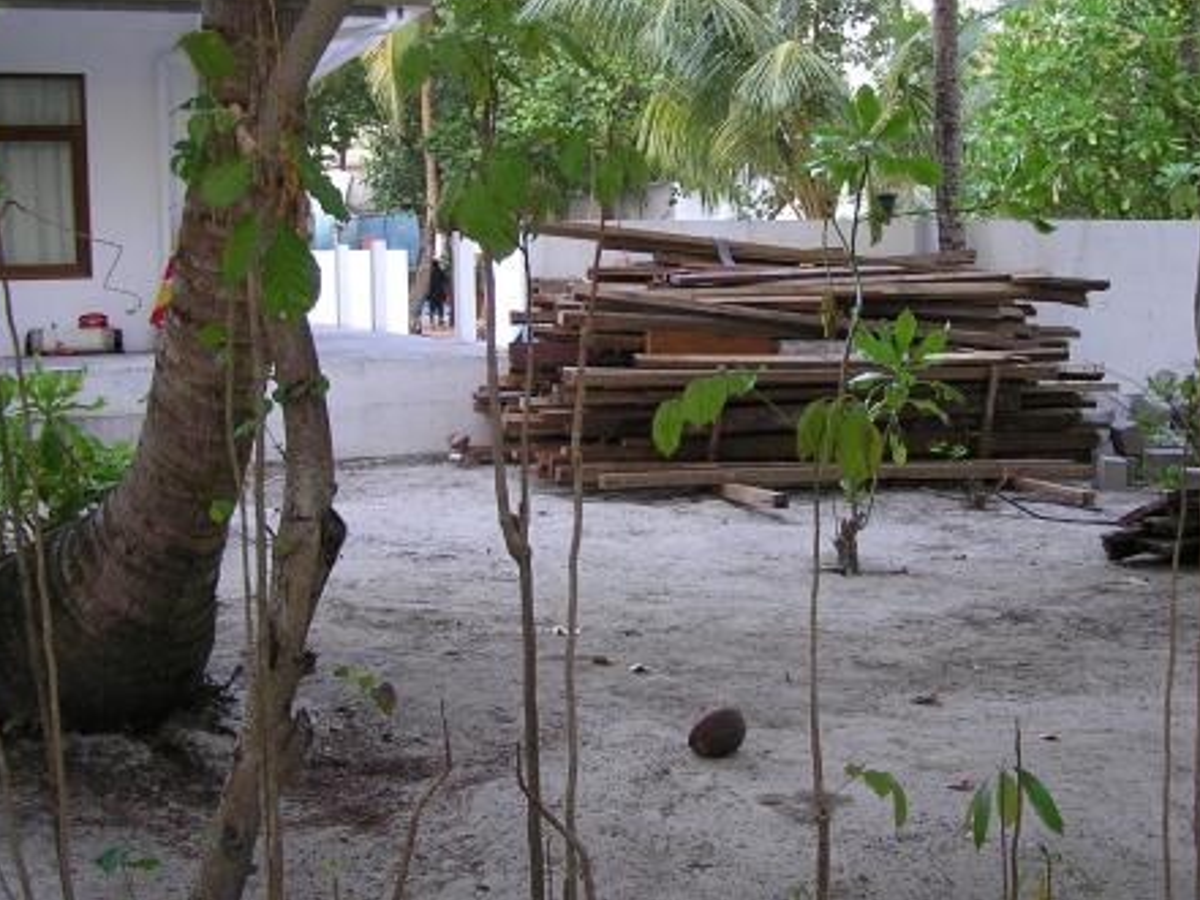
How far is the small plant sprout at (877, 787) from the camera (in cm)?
278.0
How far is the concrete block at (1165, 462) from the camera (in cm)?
1332.0
